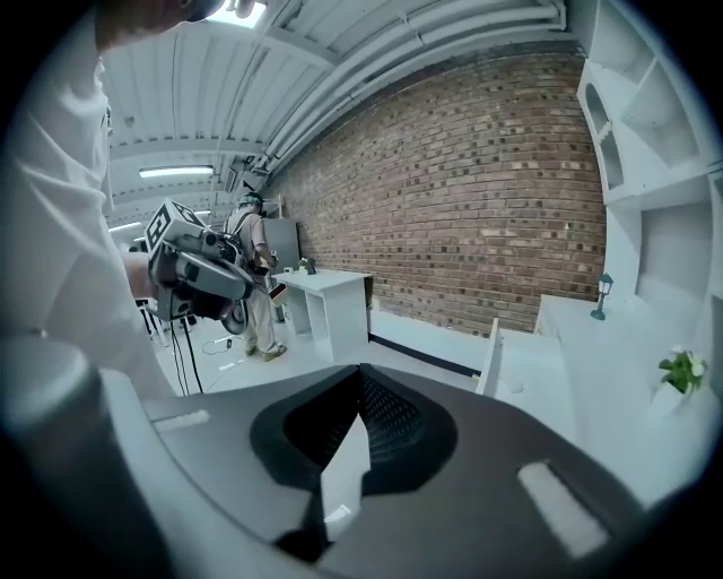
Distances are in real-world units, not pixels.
The vector from the spot at (345, 300) to the spot at (390, 342) has a length of 0.66 m.
The spot at (302, 208) and the spot at (367, 132) are 1.45 m apart.
Of the spot at (310, 138) and the spot at (367, 132), nearest the camera position is the spot at (367, 132).
Of the spot at (345, 300) and the spot at (497, 166), the lower depth value goes to the spot at (497, 166).
The spot at (302, 208) is farther from the camera than the spot at (362, 336) by 0.65 m.
The distance between the lens and the spot at (390, 342) is 1.67 m.
From the spot at (310, 138) to the spot at (362, 336) it is 2.63 m.
